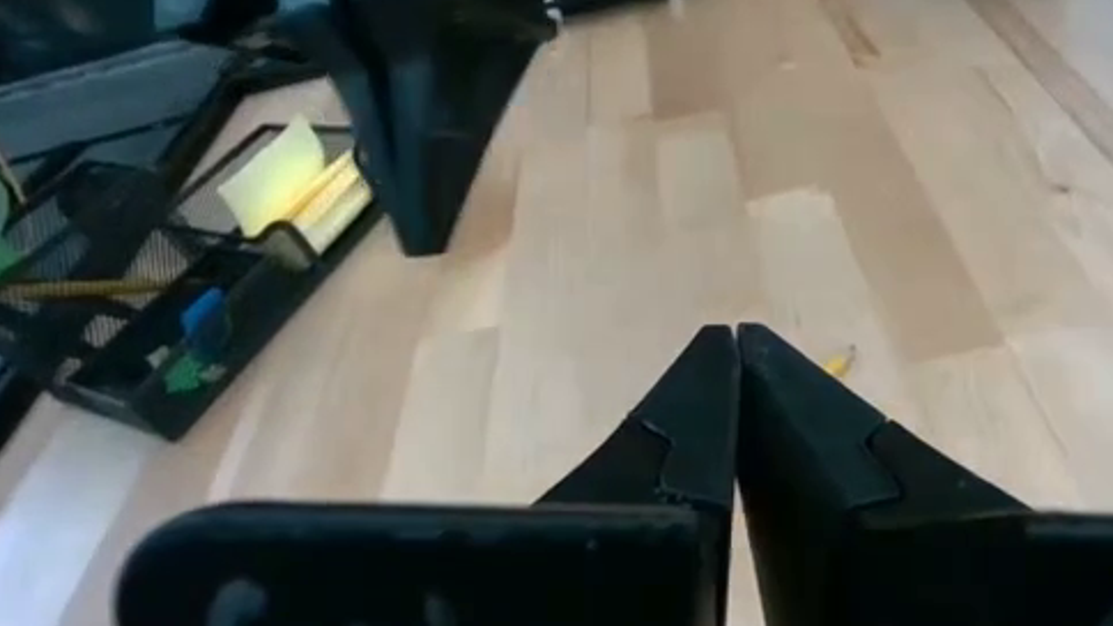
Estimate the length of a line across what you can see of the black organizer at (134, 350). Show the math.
Physical size: about 21.0 cm
Edge pixels: (43, 388), (278, 126)
Size in pixels = sqrt((278 - 43)^2 + (388 - 126)^2) = 352 px
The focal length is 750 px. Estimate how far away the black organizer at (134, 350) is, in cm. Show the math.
Distance from the camera = focal length * physical size / size in pixels = 750 * 21.0 / 352 = 44.7 cm
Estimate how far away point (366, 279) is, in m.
0.449
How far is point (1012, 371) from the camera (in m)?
0.307
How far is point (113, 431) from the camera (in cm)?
39.8
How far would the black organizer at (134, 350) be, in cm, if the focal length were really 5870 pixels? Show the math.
Distance from the camera = focal length * physical size / size in pixels = 5870 * 21.0 / 352 = 350.2 cm
